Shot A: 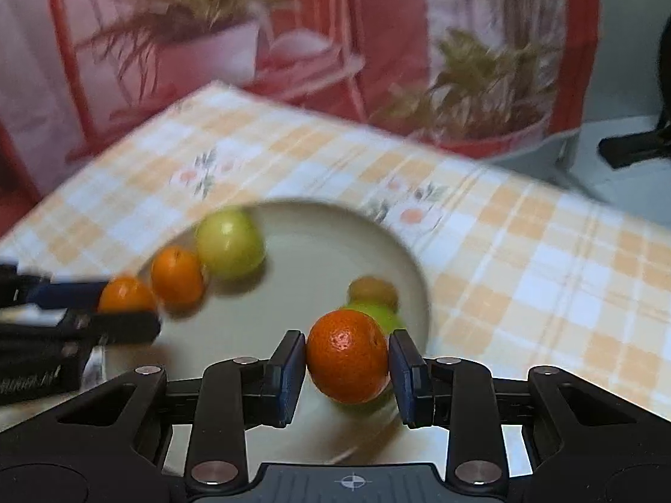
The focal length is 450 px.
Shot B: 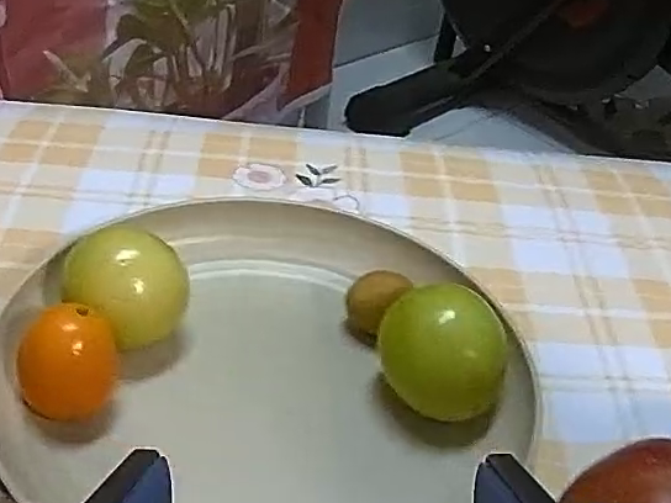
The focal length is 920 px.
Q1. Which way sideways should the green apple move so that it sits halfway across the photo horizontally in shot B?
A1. left

